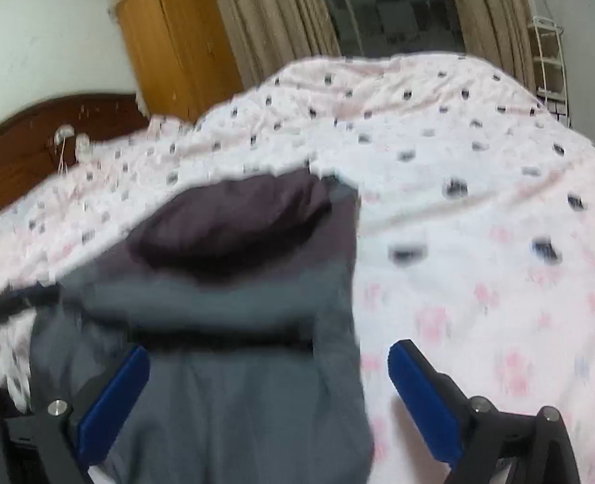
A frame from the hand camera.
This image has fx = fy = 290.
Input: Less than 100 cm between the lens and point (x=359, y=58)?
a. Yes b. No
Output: b.
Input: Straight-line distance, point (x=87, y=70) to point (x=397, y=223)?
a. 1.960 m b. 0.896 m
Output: a.
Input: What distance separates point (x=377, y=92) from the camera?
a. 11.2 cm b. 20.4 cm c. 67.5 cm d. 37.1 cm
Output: c.
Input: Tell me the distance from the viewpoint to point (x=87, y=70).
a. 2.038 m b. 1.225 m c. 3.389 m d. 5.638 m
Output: b.
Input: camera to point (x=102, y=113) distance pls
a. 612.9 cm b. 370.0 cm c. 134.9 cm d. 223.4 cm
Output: c.
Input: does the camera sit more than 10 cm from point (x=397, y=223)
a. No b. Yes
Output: b.
